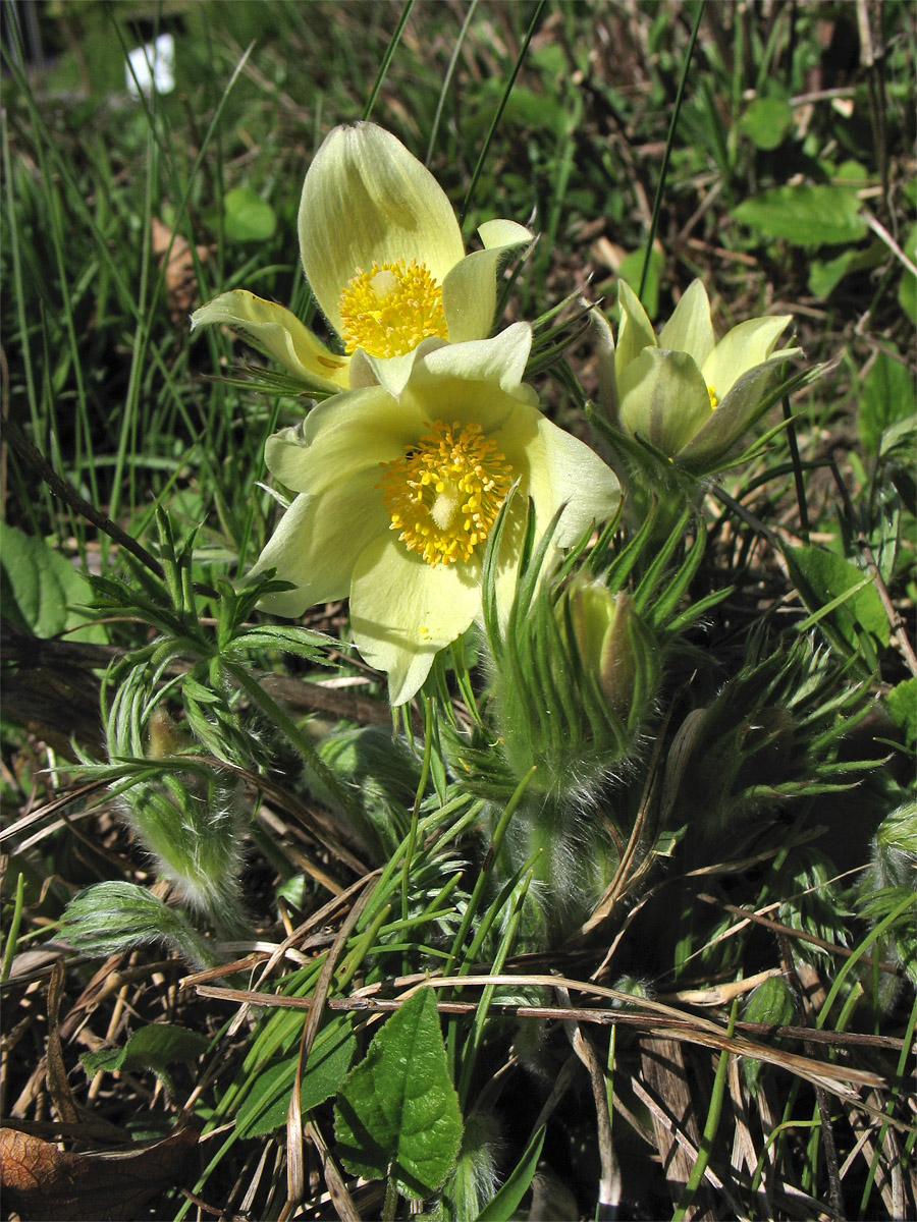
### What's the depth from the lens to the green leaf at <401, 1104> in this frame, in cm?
roughly 22.0 cm

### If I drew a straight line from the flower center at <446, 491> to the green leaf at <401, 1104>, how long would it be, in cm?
roughly 9.4 cm

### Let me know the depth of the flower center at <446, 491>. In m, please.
roughly 0.233 m

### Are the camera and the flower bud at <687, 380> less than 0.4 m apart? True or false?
true

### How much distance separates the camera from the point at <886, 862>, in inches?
roughly 9.4 in

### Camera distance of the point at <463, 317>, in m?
roughly 0.221 m

